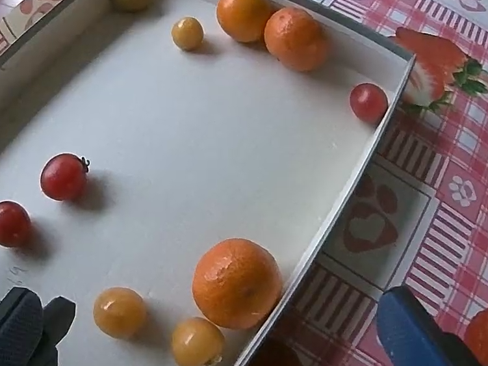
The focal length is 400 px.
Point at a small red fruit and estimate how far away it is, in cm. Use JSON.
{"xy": [64, 175], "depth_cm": 19.1}
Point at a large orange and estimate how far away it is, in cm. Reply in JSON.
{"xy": [238, 286], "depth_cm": 15.1}
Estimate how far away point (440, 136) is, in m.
0.21
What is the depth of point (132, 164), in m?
0.21
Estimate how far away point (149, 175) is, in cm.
20.9
